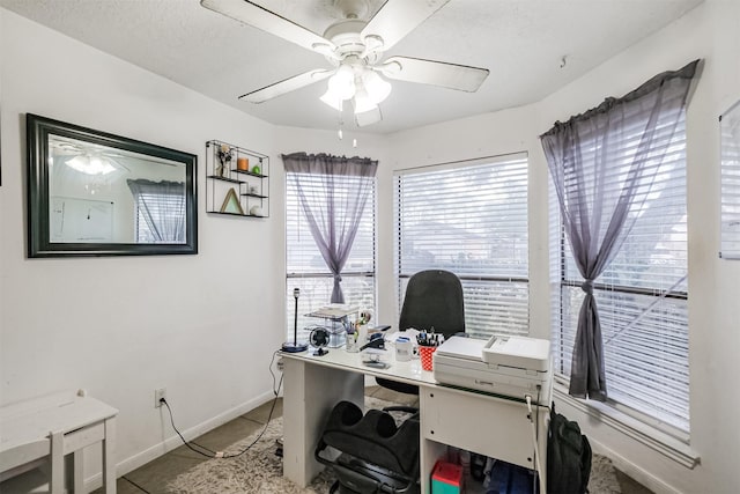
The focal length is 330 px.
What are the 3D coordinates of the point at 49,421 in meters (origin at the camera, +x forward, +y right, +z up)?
(1.46, -1.40, -0.76)

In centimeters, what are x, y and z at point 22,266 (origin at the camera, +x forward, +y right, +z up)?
(163, -169, -10)

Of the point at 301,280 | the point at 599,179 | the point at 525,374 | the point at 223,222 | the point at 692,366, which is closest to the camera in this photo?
the point at 525,374

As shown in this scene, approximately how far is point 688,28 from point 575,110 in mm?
682

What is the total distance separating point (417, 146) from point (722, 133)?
2112 mm

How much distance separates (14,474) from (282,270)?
6.61 feet

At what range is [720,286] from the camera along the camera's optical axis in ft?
4.93

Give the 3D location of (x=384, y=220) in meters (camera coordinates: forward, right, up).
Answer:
(3.34, 0.14, 0.27)

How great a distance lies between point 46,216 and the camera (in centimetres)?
170

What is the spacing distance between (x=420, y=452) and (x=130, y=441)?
1.76m

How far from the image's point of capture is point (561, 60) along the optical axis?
6.75 feet

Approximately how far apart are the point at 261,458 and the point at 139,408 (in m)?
0.82

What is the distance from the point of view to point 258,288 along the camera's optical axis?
2943 mm

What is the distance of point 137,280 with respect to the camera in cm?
209

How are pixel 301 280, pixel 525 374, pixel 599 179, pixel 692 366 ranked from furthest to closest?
1. pixel 301 280
2. pixel 599 179
3. pixel 692 366
4. pixel 525 374

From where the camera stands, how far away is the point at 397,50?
1938 millimetres

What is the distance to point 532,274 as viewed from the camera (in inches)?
105

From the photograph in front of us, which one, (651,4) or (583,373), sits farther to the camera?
(583,373)

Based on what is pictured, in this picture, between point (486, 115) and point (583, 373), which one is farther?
point (486, 115)

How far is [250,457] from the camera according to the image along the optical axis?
2.15 m

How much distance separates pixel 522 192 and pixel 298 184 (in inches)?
77.0

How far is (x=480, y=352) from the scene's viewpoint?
155cm

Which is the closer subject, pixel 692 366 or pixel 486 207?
pixel 692 366
